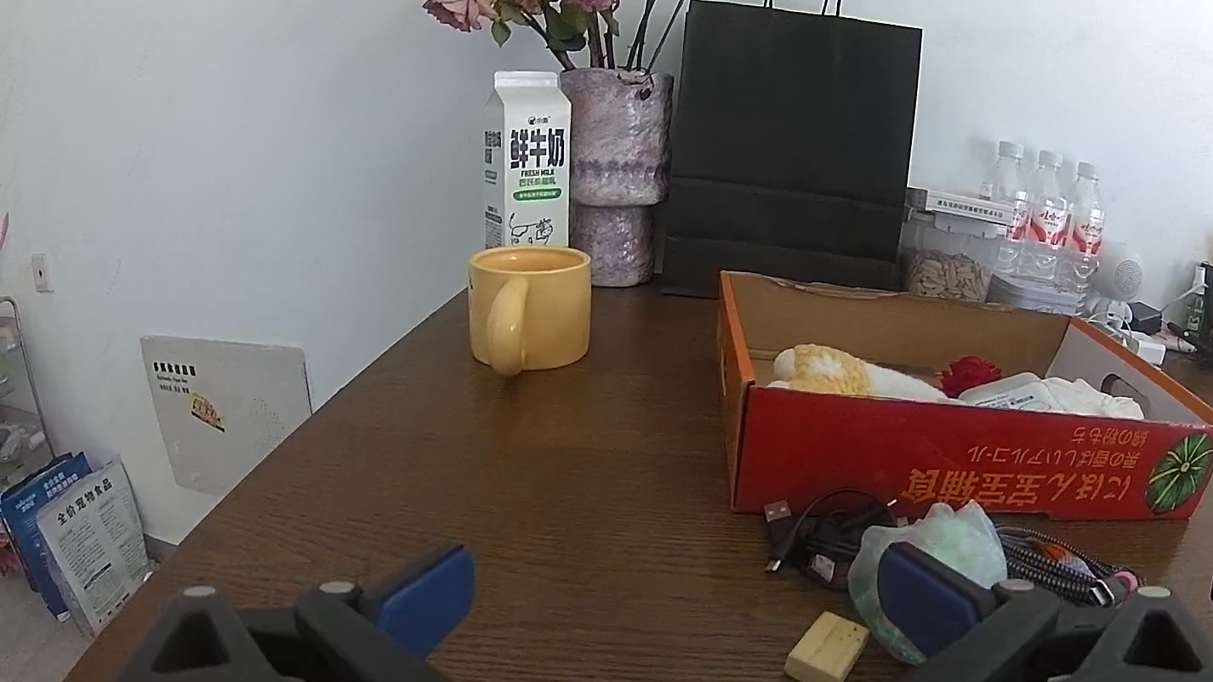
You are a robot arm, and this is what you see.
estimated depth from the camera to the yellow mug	436 mm
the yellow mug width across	92 mm
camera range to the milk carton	579 mm
